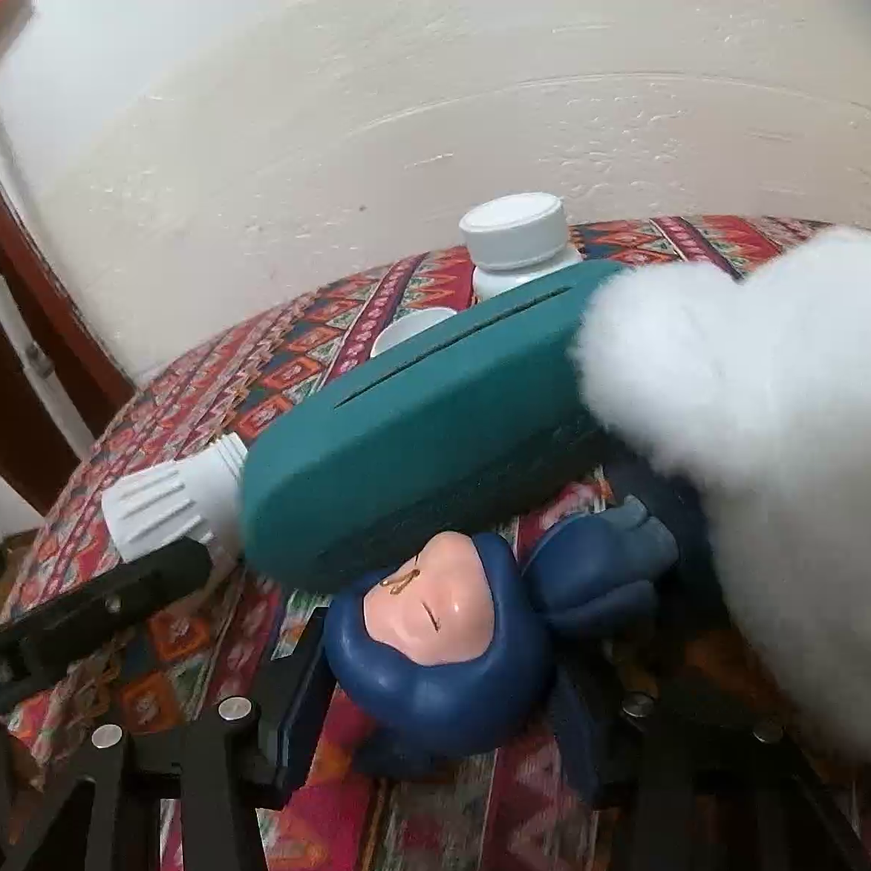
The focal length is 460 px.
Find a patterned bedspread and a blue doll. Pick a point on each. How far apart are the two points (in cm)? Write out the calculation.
Patterned bedspread: pixel (474, 869), depth ≈ 9.3 cm
Blue doll: pixel (440, 648), depth ≈ 9.1 cm
Offset across the image ≈ 6.9 cm
Depth offset = 9.3 − 9.1 = 0.2 cm
Distance = √(offset across the image² + depth offset²) = √(6.9² + 0.2²) = 6.9 cm
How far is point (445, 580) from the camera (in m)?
0.098
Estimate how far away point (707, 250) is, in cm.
25.0
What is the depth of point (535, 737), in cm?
11.4
